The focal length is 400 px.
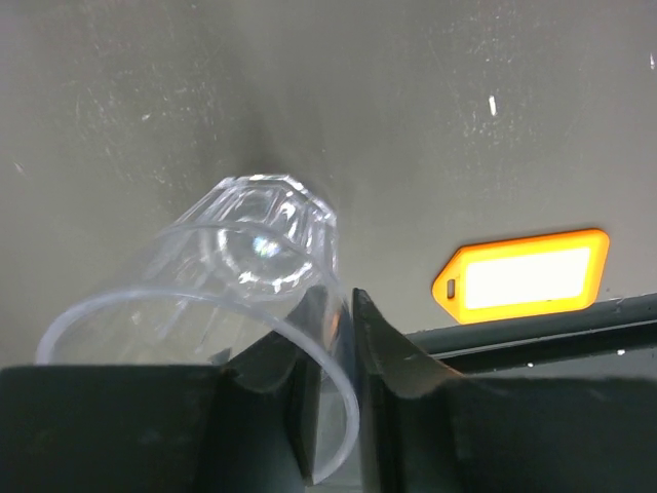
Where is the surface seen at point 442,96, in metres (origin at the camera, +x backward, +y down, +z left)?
(-0.161, -0.061, -0.044)

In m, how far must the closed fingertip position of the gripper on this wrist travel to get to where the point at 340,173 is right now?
0.059

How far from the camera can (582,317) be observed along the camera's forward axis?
0.235 metres

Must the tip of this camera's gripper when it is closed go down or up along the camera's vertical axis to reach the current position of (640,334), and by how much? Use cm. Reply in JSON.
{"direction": "down", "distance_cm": 3.3}

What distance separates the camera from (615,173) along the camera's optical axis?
0.180 meters

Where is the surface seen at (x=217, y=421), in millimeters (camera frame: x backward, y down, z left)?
(-38, 17, 11)

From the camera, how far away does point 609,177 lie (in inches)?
7.11

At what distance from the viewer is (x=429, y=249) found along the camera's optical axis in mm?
200

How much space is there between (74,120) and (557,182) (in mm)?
211

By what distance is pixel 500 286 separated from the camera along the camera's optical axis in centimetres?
20.8

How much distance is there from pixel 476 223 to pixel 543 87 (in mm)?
64

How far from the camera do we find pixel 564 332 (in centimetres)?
24.2

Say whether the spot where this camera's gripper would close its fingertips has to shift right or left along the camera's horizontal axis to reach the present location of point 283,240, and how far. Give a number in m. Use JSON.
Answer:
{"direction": "left", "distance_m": 0.023}

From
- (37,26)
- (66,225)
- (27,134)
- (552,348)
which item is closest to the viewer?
(37,26)

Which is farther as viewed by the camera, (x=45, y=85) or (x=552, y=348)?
(x=552, y=348)

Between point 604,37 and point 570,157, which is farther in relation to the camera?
point 570,157

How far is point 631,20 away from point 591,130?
4.1 cm

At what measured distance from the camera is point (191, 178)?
17.8 cm

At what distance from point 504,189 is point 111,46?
173mm

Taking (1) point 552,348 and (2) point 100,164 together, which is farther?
(1) point 552,348

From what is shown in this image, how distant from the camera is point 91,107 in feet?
0.529

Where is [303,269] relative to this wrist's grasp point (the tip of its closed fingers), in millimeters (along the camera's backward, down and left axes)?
(-33, -9, 15)

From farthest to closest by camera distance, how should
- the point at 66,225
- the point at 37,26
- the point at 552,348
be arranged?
the point at 552,348 → the point at 66,225 → the point at 37,26

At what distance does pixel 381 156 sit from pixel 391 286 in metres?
0.071

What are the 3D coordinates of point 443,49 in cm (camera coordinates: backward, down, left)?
(-15.2, -7.5, -4.2)

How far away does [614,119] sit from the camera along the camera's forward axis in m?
0.167

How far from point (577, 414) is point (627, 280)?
0.747 ft
